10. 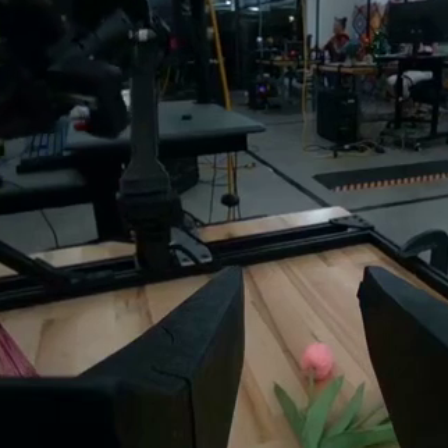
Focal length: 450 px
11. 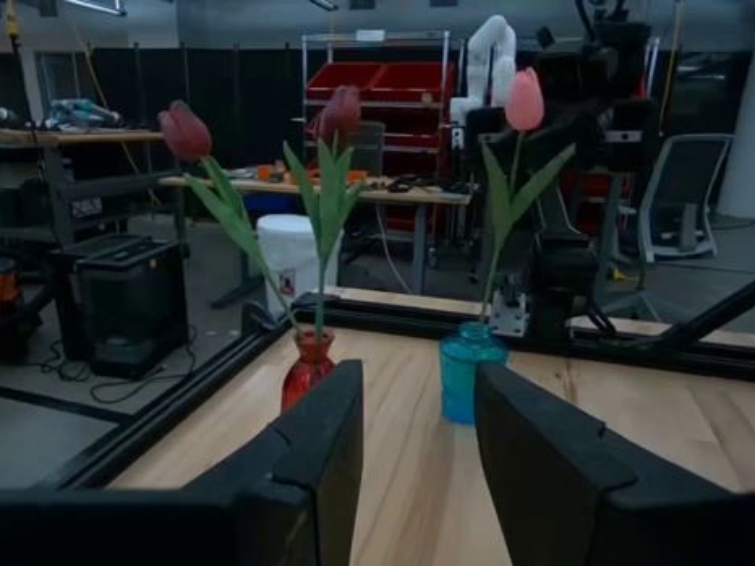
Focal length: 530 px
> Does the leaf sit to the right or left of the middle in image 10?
right
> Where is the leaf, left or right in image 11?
right
